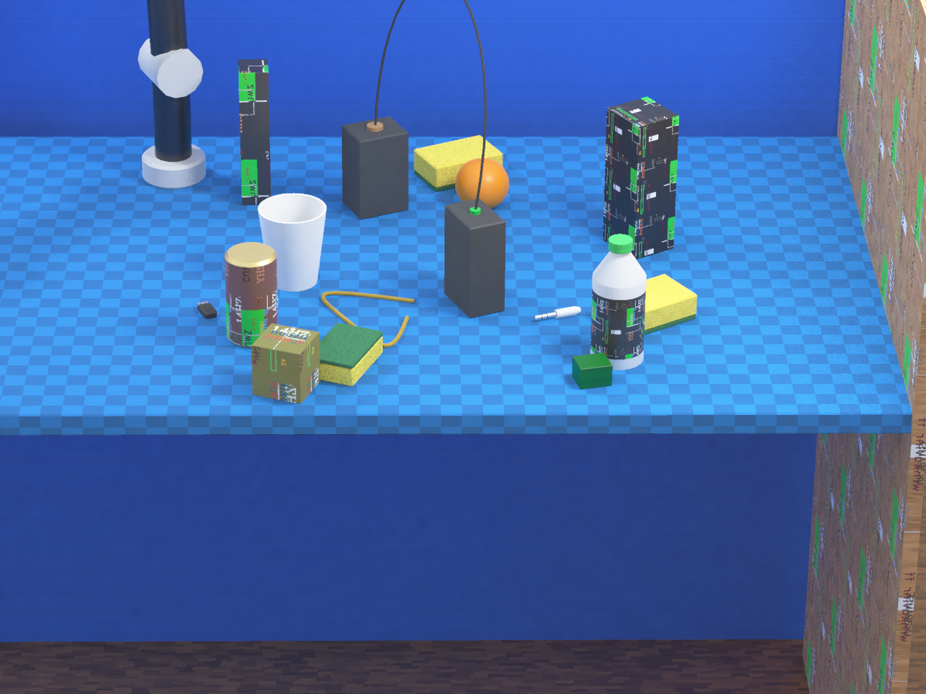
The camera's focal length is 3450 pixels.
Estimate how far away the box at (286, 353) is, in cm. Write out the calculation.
Real size ≈ 9.2 cm
Edges: (278, 400), (292, 327)
Size in pixels = √((292 - 278)² + (400 - 327)²) = 74 px
Distance from the camera = focal length · real size / size in pixels = 3450 · 9.2 / 74 = 428.9 cm
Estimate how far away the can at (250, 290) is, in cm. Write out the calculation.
Real size ≈ 12.8 cm
Edges: (250, 242), (252, 343)
Size in pixels = √((252 - 250)² + (343 - 242)²) = 101 px
Distance from the camera = focal length · real size / size in pixels = 3450 · 12.8 / 101 = 437.2 cm
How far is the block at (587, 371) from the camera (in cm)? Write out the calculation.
Real size ≈ 5.1 cm
Edges: (571, 373), (612, 368)
Size in pixels = √((612 - 571)² + (373 - 368)²) = 41 px
Distance from the camera = focal length · real size / size in pixels = 3450 · 5.1 / 41 = 429.1 cm
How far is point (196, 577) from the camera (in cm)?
537.5
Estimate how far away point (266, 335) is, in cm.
427.4
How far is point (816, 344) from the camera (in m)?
4.415
